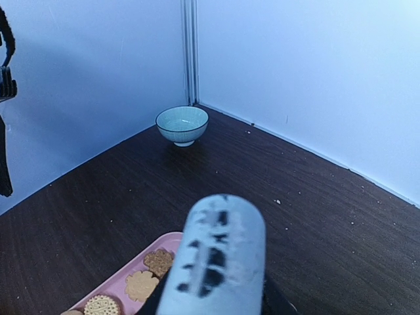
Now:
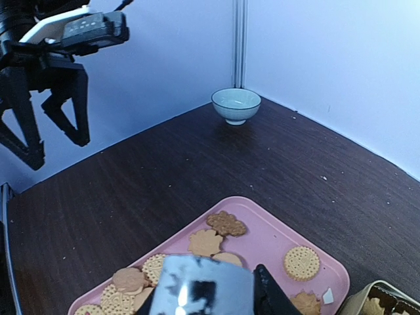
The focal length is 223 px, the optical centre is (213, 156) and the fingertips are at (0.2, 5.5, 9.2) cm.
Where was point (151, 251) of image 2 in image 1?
[91, 293]
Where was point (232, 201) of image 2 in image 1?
[171, 237]
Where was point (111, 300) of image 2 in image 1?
out of view
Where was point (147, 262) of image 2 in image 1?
[88, 304]
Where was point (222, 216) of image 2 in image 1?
[159, 255]
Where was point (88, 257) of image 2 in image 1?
[38, 297]
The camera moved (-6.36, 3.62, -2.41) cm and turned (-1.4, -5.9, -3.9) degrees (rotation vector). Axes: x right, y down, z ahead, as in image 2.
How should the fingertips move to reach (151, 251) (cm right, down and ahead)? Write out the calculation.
Same point in image 1: (91, 293)
Lens distortion: too large to triangulate
Depth ≈ 25.7 cm
Right of the camera ≈ -7.8 cm
Down from the camera ≈ 12.1 cm
Offset = (right, down, depth) − fingertips = (-7.8, 12.1, 25.7) − (0.2, 5.5, 9.2) = (-8.0, 6.6, 16.5) cm
Between the fingers? no
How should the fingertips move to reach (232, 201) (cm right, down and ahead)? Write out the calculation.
Same point in image 1: (171, 237)
Lens distortion: too large to triangulate
Depth ≈ 33.0 cm
Right of the camera ≈ 2.9 cm
Down from the camera ≈ 6.9 cm
Offset = (right, down, depth) − fingertips = (2.9, 6.9, 33.0) − (0.2, 5.5, 9.2) = (2.7, 1.4, 23.8) cm
Between the fingers? no
